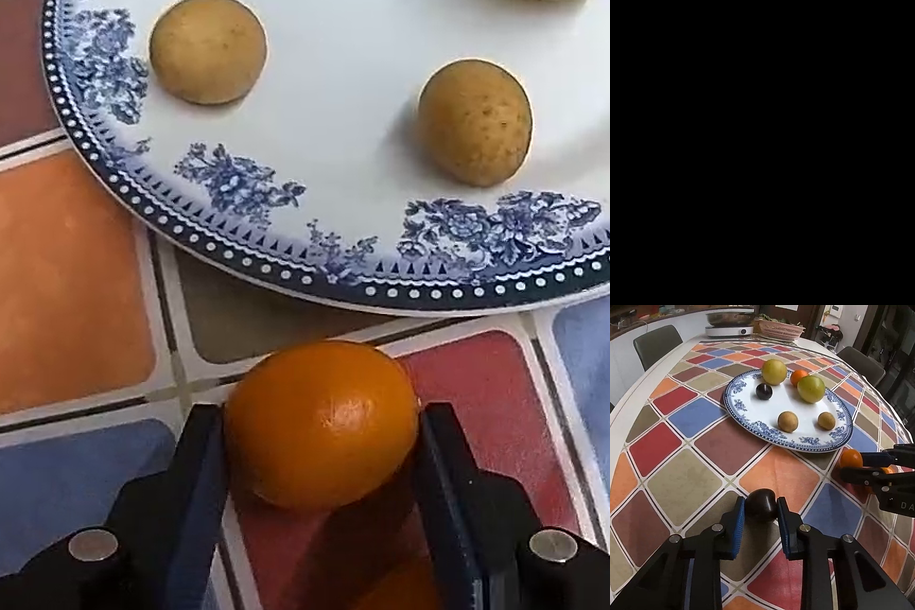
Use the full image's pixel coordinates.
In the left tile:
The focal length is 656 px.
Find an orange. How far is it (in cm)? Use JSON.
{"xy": [321, 419], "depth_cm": 10.5}
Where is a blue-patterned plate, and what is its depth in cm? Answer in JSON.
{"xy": [291, 196], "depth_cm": 14.2}
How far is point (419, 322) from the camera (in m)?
0.139
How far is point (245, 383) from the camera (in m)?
0.116
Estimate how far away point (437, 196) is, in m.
0.142
